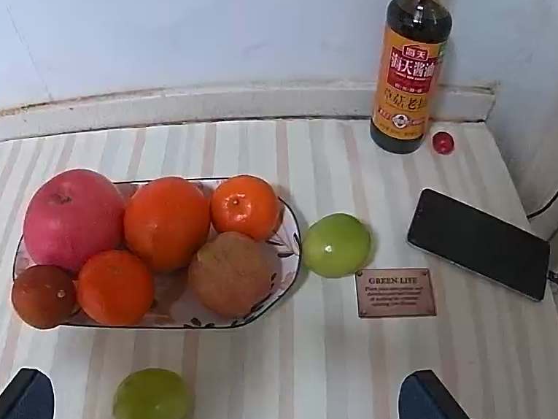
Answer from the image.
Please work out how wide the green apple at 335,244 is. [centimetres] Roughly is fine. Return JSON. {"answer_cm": 6}
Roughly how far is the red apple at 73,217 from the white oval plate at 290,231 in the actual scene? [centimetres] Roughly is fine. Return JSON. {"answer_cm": 19}
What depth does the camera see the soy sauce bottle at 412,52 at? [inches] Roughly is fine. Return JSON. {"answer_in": 14}
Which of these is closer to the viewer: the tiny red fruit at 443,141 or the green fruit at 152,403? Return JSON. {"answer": "green fruit"}
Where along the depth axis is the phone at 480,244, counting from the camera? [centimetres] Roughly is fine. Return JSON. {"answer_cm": 40}
